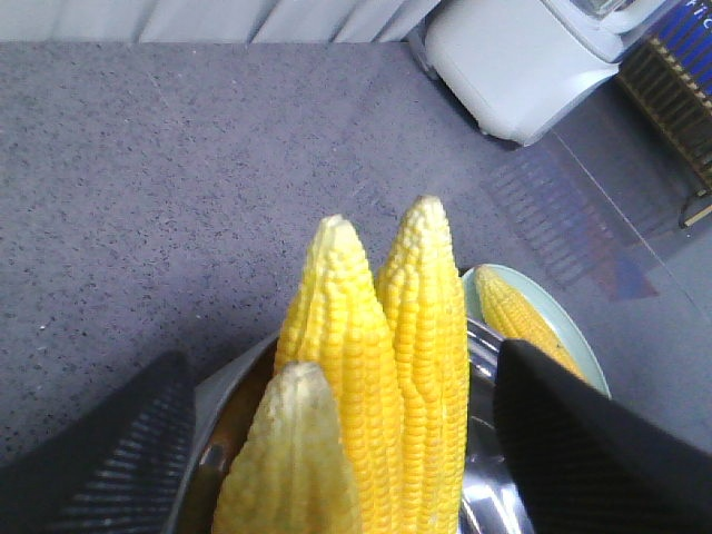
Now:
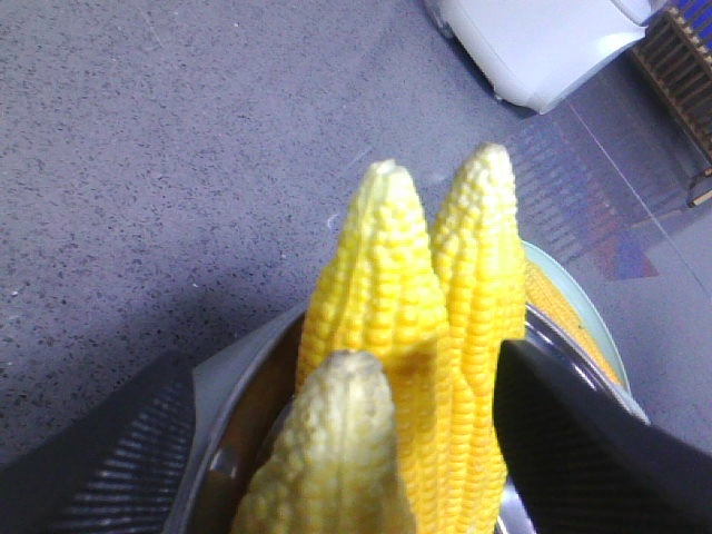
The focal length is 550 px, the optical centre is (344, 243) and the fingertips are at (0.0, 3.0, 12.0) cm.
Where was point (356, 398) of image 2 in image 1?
[302, 396]
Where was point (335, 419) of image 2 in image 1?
[287, 411]
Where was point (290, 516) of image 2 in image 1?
[257, 485]
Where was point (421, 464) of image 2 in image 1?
[372, 455]
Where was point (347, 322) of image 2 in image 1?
[307, 341]
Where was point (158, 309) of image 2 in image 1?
[166, 338]
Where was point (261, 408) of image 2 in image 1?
[247, 415]
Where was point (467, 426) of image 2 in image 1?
[421, 428]
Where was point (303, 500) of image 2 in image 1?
[265, 472]
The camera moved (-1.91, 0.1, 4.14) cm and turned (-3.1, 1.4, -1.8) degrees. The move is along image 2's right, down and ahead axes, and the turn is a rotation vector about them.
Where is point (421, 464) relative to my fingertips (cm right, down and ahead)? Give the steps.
Match in image 1: (372, 455)
Lens distortion: small
Corrected for the turn = (372, 455) rotated by (3.1, -1.4, 1.8) degrees = (352, 422)
Parallax in x = 352 − 421 = -69 px
Pixels from centre = 352 − 344 = 8 px
Depth = (focal length × move right − pixels from centre × move ahead) / parallax = (550 × (-1.91) − 8 × 4.14) / (-69) = (-1050.5 − 33.12) / (-69) = -1083.62 / (-69) = 15.7 cm
Right of the camera = (x − centre x) × depth / focal length = (421 − 344) × 15.7 / 550 = 2.2 cm
Down from the camera = (y − centre y) × depth / focal length = (464 − 243) × 15.7 / 550 = 6.3 cm
From the fingertips = (right, down, depth) − fingertips = (2.2, 6.3, 15.7) − (0.0, 3.0, 12.0) = (2.2, 3.3, 3.7) cm
Between the fingers? no
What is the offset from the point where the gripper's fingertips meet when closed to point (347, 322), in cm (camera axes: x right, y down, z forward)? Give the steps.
Match in image 1: (307, 341)
Lens distortion: small
Corrected for the turn = (307, 341) rotated by (3.1, -1.4, 1.8) degrees = (291, 309)
Parallax in x = 291 − 347 = -56 px
Pixels from centre = 291 − 344 = -53 px
Depth = (focal length × move right − pixels from centre × move ahead) / parallax = (550 × (-1.91) − (-53) × 4.14) / (-56) = (-1050.5 − (-219.42)) / (-56) = -831.08 / (-56) = 14.8 cm
Right of the camera = (x − centre x) × depth / focal length = (347 − 344) × 14.8 / 550 = 0.1 cm
Down from the camera = (y − centre y) × depth / focal length = (322 − 243) × 14.8 / 550 = 2.1 cm
From the fingertips = (right, down, depth) − fingertips = (0.1, 2.1, 14.8) − (0.0, 3.0, 12.0) = (0.1, -0.9, 2.8) cm
Between the fingers? no
